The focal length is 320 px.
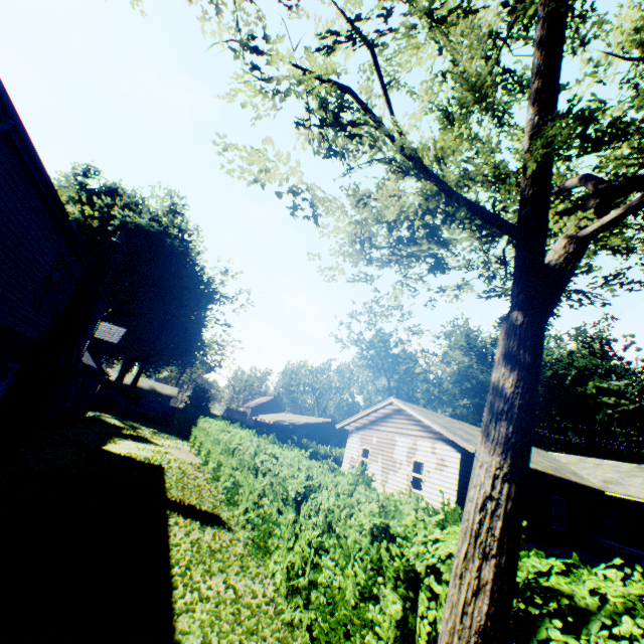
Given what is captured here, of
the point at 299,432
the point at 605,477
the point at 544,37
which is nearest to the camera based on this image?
the point at 544,37

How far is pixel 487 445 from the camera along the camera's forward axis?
3.35m

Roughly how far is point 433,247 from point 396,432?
59.2 ft

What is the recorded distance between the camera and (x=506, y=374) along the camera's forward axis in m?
3.55

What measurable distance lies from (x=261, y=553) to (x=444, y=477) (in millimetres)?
11017

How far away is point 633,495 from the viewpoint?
16.4m

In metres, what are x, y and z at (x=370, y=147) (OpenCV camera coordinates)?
(0.44, -1.57, 2.90)

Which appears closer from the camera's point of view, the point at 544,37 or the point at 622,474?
the point at 544,37

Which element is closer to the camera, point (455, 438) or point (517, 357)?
point (517, 357)

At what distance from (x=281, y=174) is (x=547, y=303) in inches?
138

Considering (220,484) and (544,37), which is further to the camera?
(220,484)

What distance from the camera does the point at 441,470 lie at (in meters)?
15.7

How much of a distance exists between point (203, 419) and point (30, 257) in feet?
65.8

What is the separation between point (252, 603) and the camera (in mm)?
5672

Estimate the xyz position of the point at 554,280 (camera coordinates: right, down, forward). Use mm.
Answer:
(2890, -518, 3994)

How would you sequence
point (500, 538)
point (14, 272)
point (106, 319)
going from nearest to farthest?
point (500, 538) → point (14, 272) → point (106, 319)

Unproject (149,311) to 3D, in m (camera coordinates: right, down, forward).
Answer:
(-29.04, -1.78, 54.19)

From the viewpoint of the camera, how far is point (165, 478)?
1250 centimetres

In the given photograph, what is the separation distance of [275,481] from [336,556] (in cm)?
327

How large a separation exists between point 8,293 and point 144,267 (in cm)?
3747

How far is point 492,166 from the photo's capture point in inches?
126

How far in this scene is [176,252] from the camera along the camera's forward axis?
4838cm

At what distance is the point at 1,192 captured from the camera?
22.9ft
